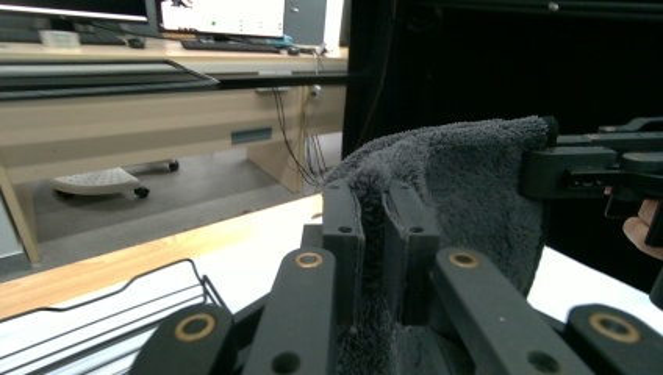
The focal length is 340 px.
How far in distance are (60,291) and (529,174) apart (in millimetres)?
505

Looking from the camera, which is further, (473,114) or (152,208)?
(152,208)

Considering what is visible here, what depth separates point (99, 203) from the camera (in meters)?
1.633

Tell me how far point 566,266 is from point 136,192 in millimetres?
1784

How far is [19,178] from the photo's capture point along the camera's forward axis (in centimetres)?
113.4

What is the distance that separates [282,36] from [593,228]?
1.646 m

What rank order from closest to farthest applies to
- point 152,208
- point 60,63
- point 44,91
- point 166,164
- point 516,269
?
point 516,269 → point 44,91 → point 60,63 → point 152,208 → point 166,164

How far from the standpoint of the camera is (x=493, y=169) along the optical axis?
16.5 cm

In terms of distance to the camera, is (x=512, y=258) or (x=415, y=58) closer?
(x=512, y=258)

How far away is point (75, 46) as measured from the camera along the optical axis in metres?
1.154

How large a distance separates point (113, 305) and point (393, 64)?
4.606 feet

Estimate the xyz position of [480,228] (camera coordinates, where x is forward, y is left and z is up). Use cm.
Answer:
(16.9, -7.4, -2.1)

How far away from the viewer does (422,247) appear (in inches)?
2.70

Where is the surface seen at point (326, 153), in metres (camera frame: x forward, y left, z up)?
(1.996, 0.035, 0.199)

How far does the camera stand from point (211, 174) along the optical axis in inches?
79.94

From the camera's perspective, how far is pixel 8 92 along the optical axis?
2.580ft

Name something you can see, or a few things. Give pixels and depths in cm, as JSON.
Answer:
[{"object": "towel", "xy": [460, 194], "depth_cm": 16.1}]

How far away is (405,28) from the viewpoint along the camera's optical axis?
1.456 m
